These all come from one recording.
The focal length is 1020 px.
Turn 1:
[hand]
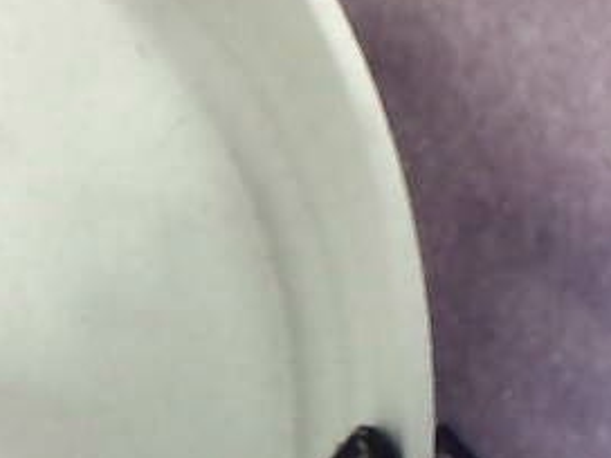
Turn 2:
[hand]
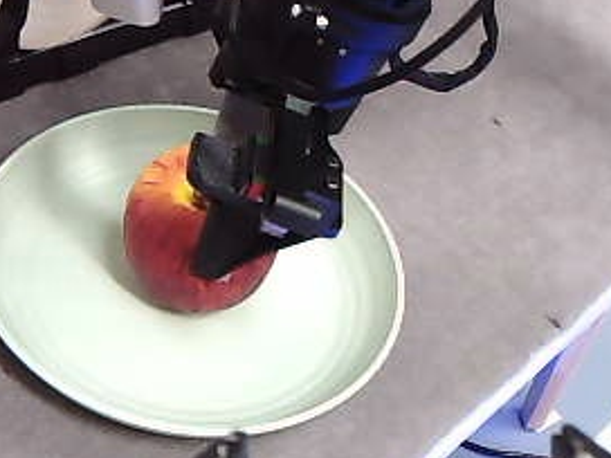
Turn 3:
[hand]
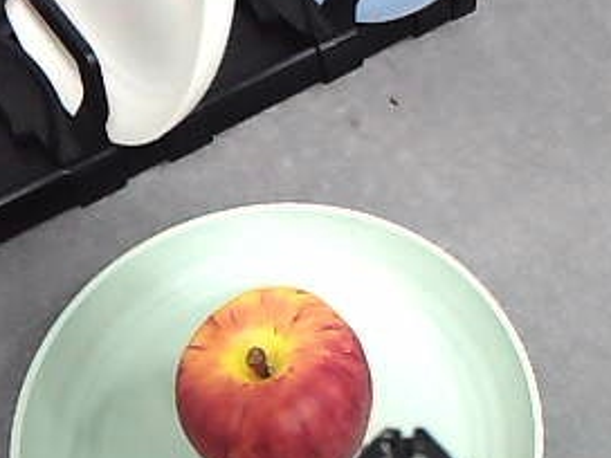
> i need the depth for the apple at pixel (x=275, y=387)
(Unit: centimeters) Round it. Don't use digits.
thirty-six centimetres
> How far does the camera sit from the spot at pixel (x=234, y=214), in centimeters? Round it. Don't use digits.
forty-five centimetres
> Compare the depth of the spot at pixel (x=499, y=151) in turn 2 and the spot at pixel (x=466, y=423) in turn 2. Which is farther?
the spot at pixel (x=499, y=151) in turn 2
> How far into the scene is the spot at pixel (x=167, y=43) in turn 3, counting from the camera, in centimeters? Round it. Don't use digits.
forty-four centimetres
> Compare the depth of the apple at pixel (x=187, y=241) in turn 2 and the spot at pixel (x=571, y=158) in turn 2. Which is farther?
the spot at pixel (x=571, y=158) in turn 2
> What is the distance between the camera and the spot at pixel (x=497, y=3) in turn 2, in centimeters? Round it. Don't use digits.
seventy-five centimetres
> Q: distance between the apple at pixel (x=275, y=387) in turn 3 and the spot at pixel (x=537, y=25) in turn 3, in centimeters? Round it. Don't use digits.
twenty-eight centimetres
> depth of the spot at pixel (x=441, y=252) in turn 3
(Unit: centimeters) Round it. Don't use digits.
forty-three centimetres
